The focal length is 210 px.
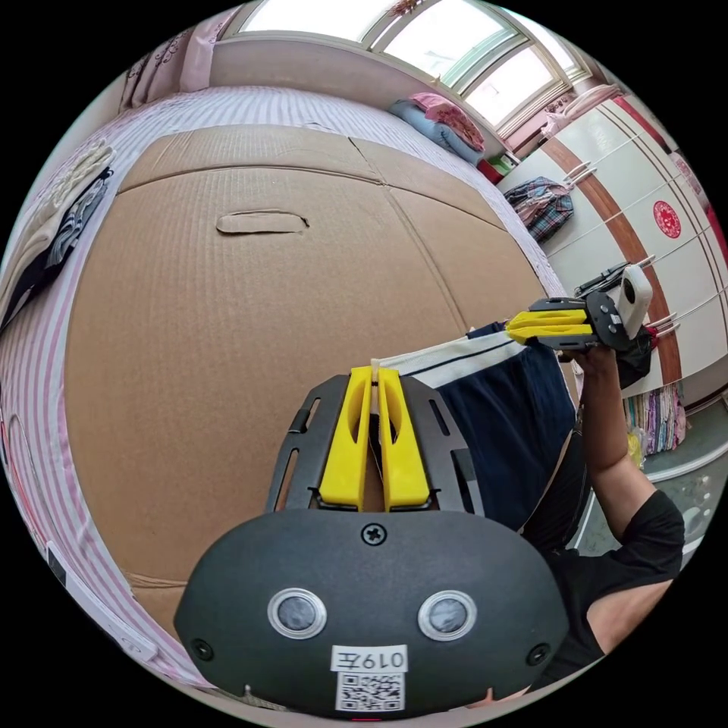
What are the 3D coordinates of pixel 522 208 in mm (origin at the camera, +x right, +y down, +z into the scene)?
(1691, -1770, 1548)

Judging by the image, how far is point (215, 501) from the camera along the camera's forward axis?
0.475ft

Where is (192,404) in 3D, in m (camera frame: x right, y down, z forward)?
(-0.166, 0.033, 0.160)

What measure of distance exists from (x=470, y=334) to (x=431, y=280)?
0.120 metres

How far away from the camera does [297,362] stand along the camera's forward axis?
22.0cm

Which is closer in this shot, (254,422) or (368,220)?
(254,422)

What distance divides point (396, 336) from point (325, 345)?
0.102 m

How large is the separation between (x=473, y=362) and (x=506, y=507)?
0.896 ft

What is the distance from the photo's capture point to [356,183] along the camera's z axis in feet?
1.222

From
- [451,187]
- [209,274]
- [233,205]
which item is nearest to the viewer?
[209,274]

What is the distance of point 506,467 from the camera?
306mm

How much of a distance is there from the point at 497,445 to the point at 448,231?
51.4 cm

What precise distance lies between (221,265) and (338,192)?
11.31 inches

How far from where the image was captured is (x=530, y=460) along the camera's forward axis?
0.343 m

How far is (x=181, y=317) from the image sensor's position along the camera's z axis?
17.1cm

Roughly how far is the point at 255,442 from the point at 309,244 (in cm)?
26.5

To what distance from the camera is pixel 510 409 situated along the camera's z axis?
346 millimetres

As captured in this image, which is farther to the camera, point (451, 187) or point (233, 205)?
point (451, 187)

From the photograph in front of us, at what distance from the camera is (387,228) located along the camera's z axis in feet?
1.174

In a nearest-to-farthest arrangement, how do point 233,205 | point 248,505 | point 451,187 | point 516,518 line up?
point 248,505 → point 233,205 → point 516,518 → point 451,187

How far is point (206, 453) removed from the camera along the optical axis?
0.155 meters

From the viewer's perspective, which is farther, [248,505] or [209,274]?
[209,274]

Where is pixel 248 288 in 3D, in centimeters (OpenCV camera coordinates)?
(-13.9, -9.4, 21.5)
